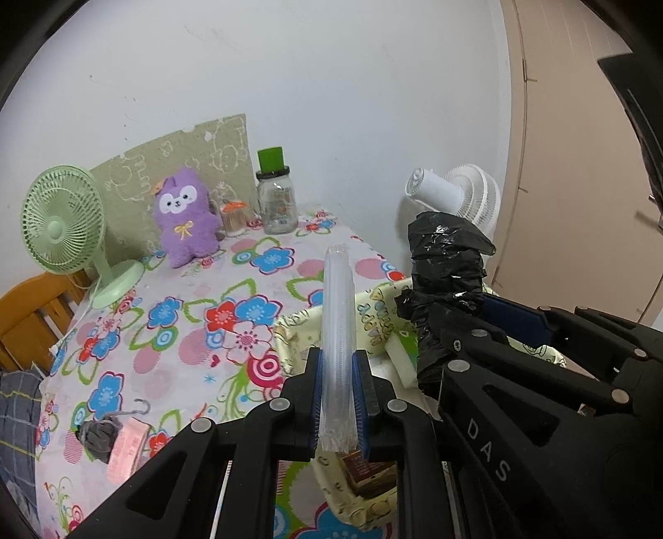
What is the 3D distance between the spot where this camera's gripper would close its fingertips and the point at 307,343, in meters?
0.088

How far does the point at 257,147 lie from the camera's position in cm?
53.5

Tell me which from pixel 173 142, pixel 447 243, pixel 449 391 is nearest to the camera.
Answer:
pixel 449 391

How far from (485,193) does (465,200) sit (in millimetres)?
71

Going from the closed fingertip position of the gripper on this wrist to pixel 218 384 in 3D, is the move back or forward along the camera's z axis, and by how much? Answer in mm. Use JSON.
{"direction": "forward", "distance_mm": 127}

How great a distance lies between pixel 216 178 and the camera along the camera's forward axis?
0.536 metres

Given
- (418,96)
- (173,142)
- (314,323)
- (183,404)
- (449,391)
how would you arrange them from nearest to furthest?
(449,391) < (314,323) < (183,404) < (173,142) < (418,96)

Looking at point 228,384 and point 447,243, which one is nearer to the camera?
point 447,243

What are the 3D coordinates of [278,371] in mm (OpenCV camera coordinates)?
(-62, 91, 271)

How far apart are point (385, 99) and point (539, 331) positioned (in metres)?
0.745

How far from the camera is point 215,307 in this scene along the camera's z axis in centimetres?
36.3

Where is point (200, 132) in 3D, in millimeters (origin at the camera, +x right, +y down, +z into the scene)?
(-314, -368, 454)

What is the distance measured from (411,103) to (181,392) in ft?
2.893

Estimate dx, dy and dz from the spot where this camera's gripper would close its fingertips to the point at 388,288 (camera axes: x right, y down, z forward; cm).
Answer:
(4.8, -3.6, 8.8)

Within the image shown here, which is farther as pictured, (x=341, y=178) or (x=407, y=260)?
(x=407, y=260)

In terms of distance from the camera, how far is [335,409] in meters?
0.108

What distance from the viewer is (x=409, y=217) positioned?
84.8 cm

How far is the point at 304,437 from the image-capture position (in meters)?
0.069

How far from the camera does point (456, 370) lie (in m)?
0.071

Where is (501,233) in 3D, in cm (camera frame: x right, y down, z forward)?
(80.3, -27.4, 101.9)

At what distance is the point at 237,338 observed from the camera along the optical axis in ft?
1.025

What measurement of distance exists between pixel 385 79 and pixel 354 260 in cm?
56.8

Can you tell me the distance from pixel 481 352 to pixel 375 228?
2.551 ft

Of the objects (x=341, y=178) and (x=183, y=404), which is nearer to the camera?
(x=183, y=404)

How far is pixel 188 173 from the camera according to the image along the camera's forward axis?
0.473m

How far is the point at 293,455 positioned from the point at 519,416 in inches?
2.64

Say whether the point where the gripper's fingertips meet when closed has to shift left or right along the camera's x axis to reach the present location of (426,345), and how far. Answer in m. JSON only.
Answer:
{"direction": "right", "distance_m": 0.047}
